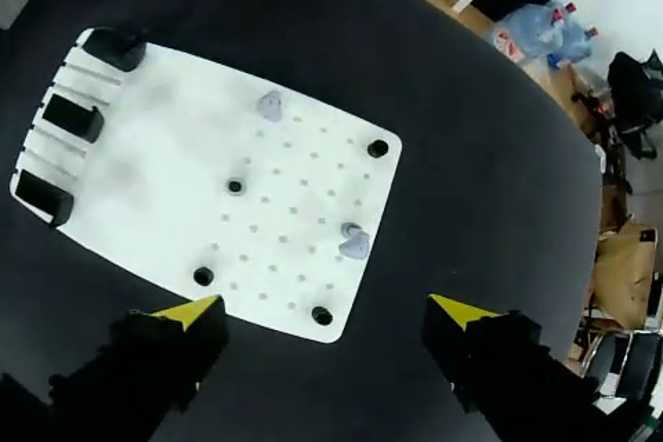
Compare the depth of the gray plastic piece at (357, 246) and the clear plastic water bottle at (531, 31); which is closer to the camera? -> the gray plastic piece
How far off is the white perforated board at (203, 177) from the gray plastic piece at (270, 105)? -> 2.5 inches
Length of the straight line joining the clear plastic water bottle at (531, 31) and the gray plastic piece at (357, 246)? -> 57.6 inches
